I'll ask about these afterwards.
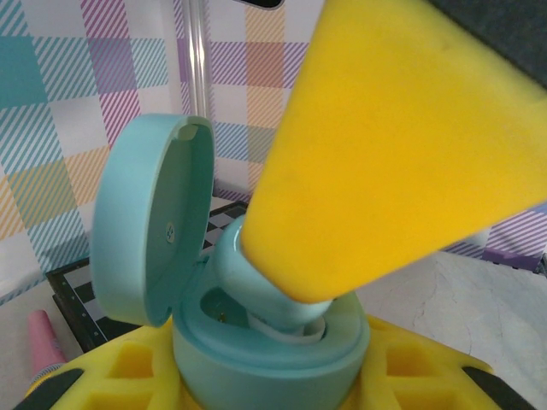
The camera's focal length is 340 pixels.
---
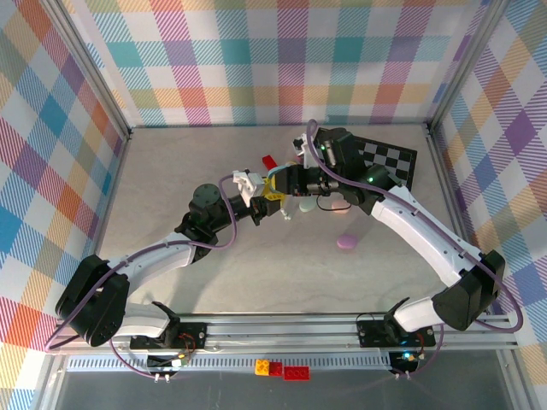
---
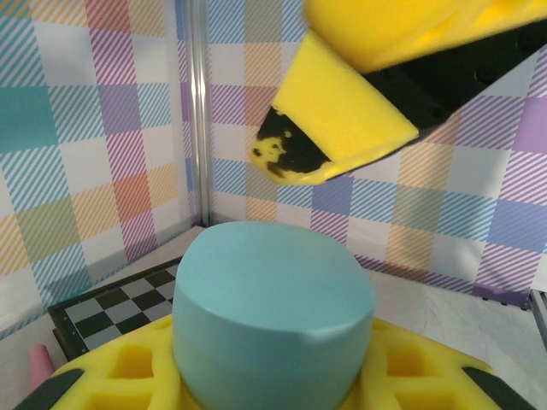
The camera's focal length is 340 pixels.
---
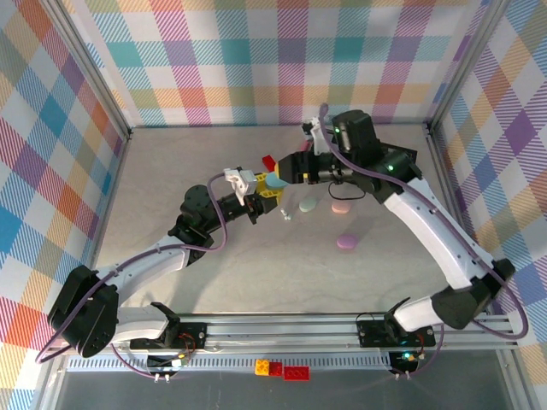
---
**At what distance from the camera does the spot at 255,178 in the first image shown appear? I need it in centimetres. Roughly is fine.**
Approx. 83 cm

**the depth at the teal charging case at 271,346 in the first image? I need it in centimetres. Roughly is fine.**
Approx. 5 cm

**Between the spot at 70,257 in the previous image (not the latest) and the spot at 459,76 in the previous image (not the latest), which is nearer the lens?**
The spot at 459,76 in the previous image (not the latest)

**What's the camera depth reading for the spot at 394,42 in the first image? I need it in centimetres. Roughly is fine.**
Approx. 3 cm

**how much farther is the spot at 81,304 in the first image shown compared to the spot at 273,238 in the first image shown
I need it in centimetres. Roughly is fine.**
Approx. 37 cm

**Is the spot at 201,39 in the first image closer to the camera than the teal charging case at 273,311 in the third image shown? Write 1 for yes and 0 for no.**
0

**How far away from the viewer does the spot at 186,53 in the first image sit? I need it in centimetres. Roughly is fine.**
Approx. 74 cm

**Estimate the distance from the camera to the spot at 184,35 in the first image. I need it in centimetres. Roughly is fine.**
Approx. 72 cm

